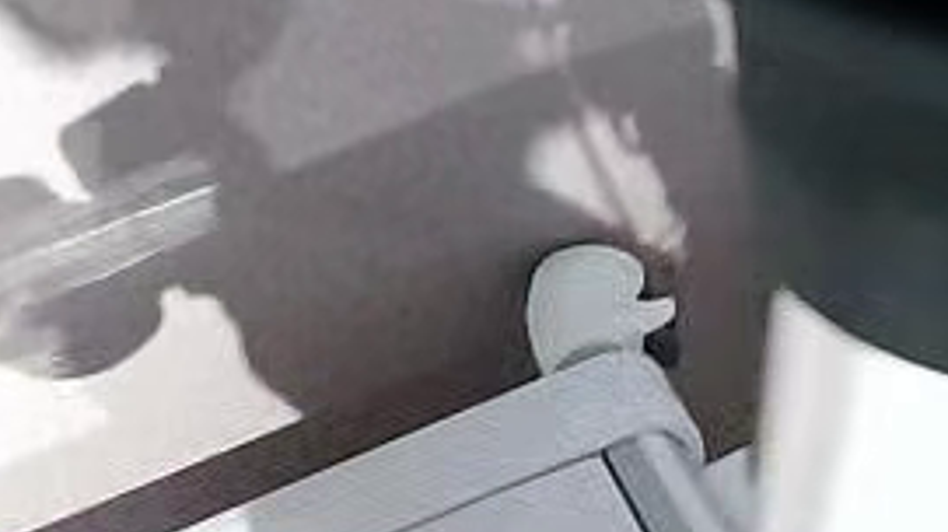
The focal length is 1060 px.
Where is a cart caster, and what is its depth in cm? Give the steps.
Location: (589, 313)
Opposite edges: (527, 319), (642, 288)
Apparent size = √((642 − 527)² + (319 − 288)²) = 119 px
Actual size ≈ 8.7 cm
Depth = focal length × actual size ÷ apparent size = 1060 × 8.7 ÷ 119 = 77.5 cm
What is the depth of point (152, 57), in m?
0.69
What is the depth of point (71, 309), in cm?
75.1
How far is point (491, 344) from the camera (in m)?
0.81
